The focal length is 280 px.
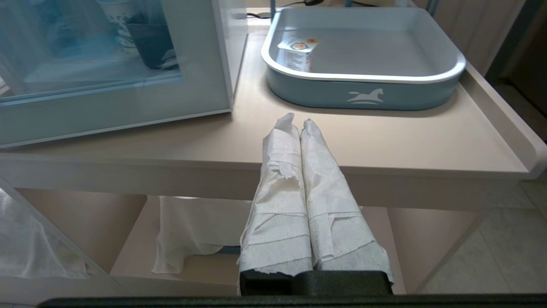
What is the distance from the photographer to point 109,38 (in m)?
0.535

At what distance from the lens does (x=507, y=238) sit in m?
1.248

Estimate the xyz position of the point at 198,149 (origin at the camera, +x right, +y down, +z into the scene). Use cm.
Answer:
(-11.3, -0.7, 41.1)

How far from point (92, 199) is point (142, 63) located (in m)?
0.432

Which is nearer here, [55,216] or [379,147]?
[379,147]

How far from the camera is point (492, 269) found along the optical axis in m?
1.163

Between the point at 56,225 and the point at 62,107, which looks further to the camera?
the point at 56,225

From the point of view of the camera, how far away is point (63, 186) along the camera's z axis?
483 mm

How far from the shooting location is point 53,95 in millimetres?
402

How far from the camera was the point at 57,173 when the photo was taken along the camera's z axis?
0.455m

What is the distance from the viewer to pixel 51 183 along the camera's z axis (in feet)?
1.587

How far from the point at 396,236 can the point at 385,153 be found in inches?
20.38

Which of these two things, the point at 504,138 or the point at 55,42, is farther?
the point at 55,42

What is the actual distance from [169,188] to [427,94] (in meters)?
0.442

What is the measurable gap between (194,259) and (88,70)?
562mm

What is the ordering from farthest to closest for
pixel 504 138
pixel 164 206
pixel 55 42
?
pixel 164 206
pixel 55 42
pixel 504 138

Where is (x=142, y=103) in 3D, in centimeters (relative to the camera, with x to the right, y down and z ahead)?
(-20.2, -7.9, 42.5)

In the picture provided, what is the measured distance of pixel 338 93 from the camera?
45.2 centimetres

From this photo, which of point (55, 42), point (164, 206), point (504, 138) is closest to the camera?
point (504, 138)

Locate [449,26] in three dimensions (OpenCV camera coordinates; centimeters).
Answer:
(57.6, -42.2, 90.8)

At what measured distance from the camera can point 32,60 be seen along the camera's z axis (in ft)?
1.575

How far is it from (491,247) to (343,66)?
1199 millimetres

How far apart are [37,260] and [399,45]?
1.131 m
